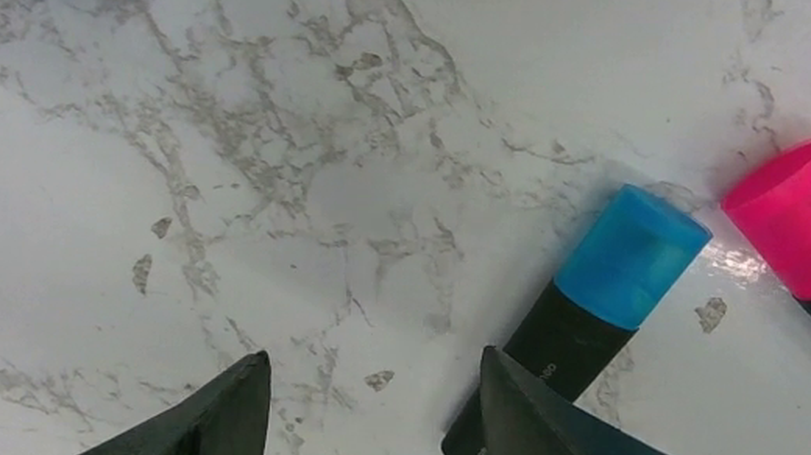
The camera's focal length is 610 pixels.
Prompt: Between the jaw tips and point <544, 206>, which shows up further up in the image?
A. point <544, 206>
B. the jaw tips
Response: A.

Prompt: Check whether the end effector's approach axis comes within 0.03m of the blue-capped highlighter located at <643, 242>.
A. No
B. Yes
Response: A.

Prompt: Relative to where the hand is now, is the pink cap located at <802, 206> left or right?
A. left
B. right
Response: B.

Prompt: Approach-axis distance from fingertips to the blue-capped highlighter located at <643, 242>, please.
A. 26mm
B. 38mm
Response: A.

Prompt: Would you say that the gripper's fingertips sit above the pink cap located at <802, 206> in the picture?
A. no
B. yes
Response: A.

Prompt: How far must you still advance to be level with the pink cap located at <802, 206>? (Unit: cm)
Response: 2.3cm

